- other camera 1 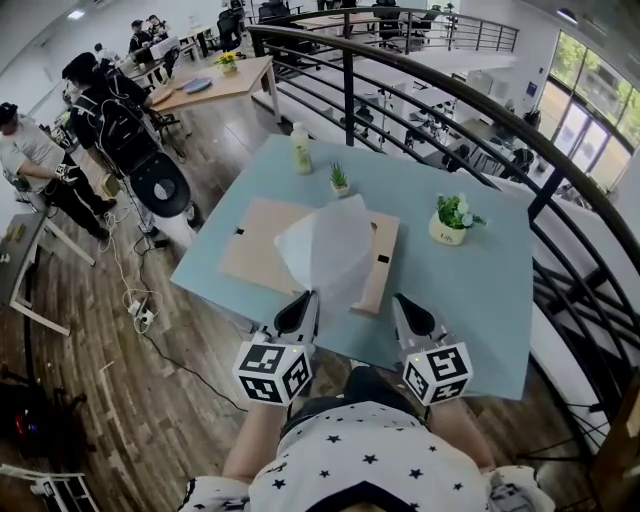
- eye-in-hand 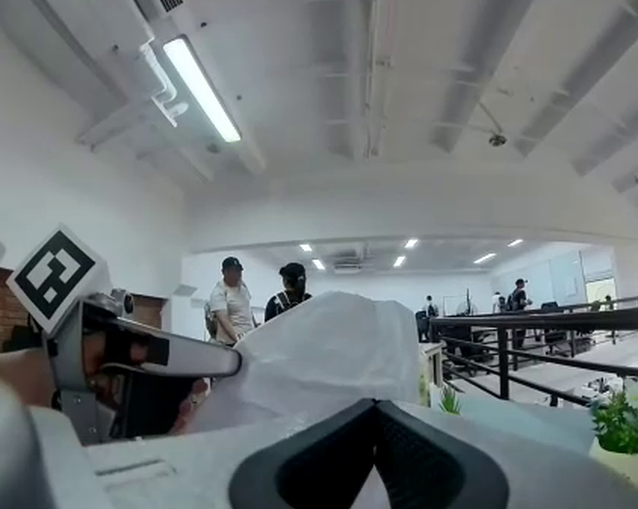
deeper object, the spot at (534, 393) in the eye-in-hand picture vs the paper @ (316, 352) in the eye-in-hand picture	the spot at (534, 393) in the eye-in-hand picture
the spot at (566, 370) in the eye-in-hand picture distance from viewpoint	165 centimeters
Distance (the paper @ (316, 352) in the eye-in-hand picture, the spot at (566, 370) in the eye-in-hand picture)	383 centimeters
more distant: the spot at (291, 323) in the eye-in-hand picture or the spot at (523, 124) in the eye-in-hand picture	the spot at (523, 124) in the eye-in-hand picture
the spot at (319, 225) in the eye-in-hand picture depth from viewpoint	319 centimeters
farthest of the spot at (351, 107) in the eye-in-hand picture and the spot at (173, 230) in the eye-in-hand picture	the spot at (173, 230) in the eye-in-hand picture
